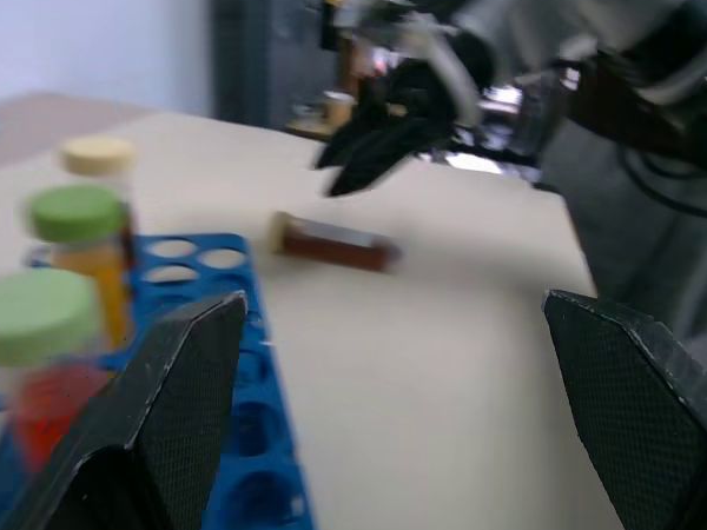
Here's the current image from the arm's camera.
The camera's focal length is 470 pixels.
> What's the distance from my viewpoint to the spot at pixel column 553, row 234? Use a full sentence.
The camera is separated from the spot at pixel column 553, row 234 by 0.501 m.
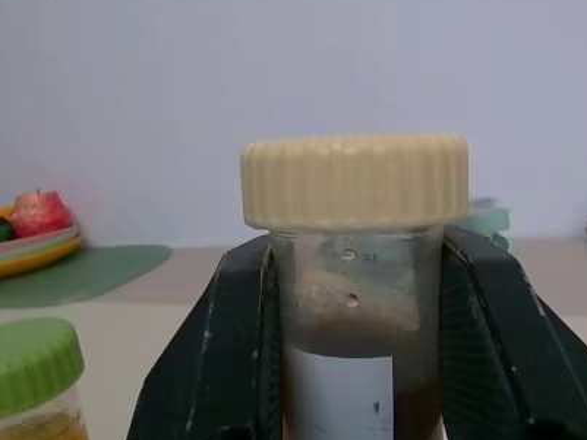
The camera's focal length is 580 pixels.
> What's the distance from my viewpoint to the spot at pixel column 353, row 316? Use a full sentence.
The camera is separated from the spot at pixel column 353, row 316 by 0.081 m.
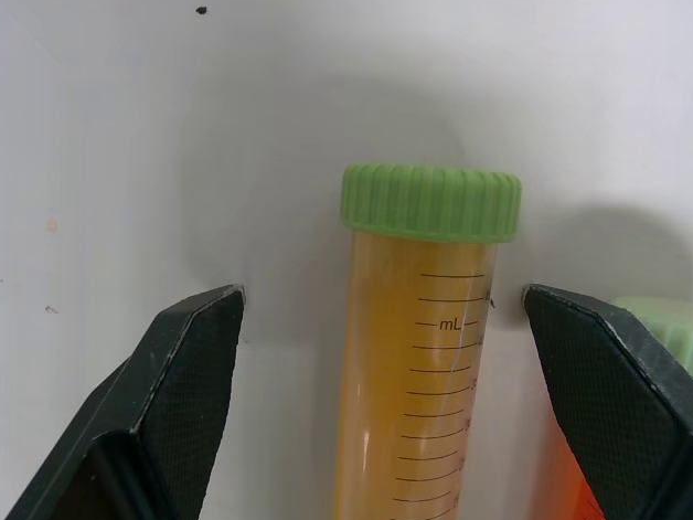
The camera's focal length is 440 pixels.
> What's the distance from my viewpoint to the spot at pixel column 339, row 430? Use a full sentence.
The camera is separated from the spot at pixel column 339, row 430 by 0.106 m.
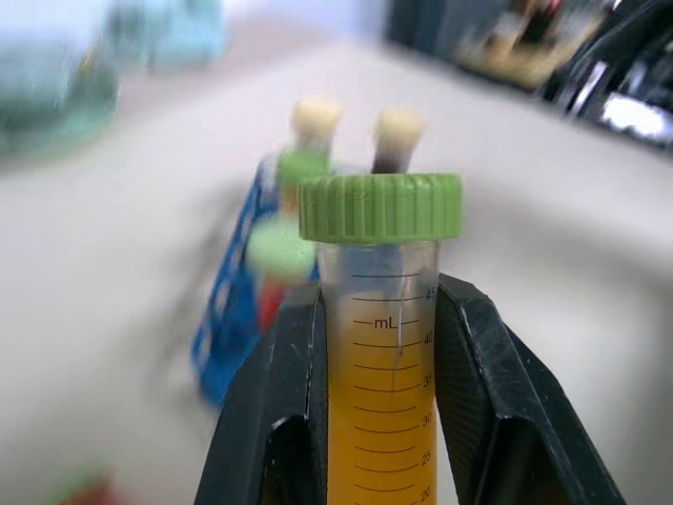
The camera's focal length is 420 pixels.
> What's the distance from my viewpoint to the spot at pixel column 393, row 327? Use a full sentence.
The camera is separated from the spot at pixel column 393, row 327 by 0.081 m.
